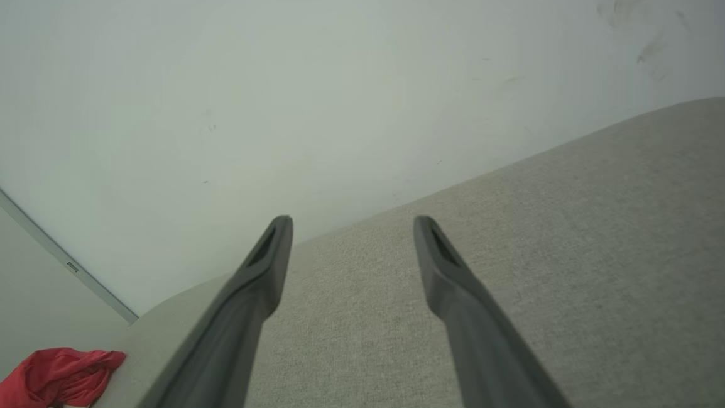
Find the distance between point x=305, y=320 and the camera. Report lengths in centimeters. No need to be exact. Tell me briefly. Maybe 34 centimetres.
what is distance of point x=409, y=95 to the camera
Report lengths in centimeters. No need to be exact. Answer in a sentence. The depth is 55 centimetres.
point x=585, y=276 further than 55 centimetres from cam
Return a boolean. False
please estimate depth for point x=478, y=173
Report lengths in centimeters. No need to be exact. Tell me briefly. Approximately 61 centimetres.
Would point x=559, y=340 be more than 30 centimetres from the camera in this shot? Return a boolean. False
Is the camera more than 82 centimetres away from point x=543, y=149? Return a boolean. False
I need the actual distance from point x=543, y=149 to point x=305, y=320, not the on-screen one. Report lengths in centimeters. No need to be exact. Answer in a sentence. They're about 51 centimetres apart.
